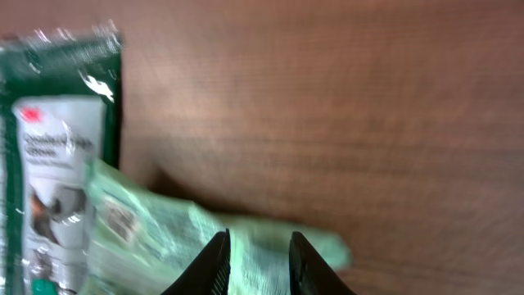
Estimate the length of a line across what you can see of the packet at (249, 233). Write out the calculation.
Physical span ≈ 13.1 cm
Edges: (94, 227), (339, 237)
Span in pixels = √((339 − 94)² + (237 − 227)²) = 245 px
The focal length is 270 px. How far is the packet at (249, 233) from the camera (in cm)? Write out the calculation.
Distance = focal length × physical span ÷ span in pixels = 270 × 13.1 ÷ 245 = 14.4 cm
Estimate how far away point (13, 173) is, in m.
0.17
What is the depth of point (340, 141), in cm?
12.5
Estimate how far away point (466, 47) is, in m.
0.11
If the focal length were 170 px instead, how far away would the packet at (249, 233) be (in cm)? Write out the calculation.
Distance = focal length × physical span ÷ span in pixels = 170 × 13.1 ÷ 245 = 9.1 cm
